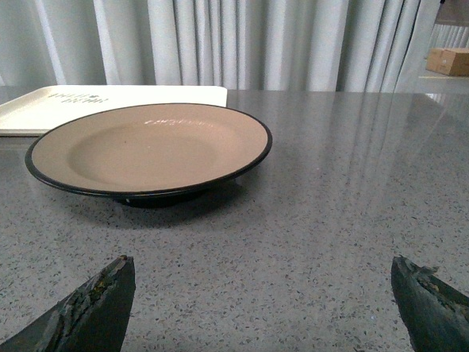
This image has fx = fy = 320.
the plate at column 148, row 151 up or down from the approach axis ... down
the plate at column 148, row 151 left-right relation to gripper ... left
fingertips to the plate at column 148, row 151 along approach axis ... 252 mm
